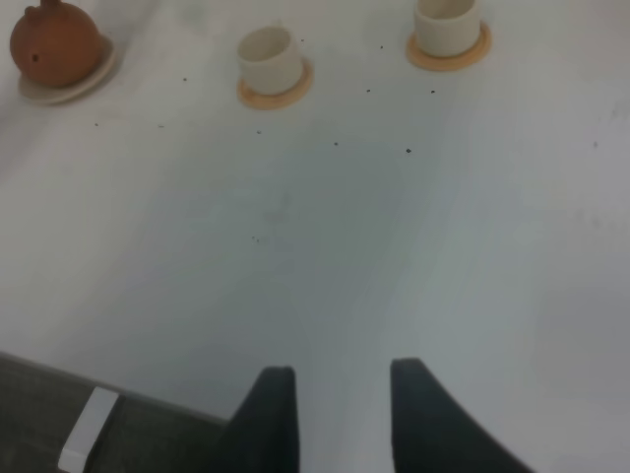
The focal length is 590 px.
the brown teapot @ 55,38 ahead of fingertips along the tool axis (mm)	366
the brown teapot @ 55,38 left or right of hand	left
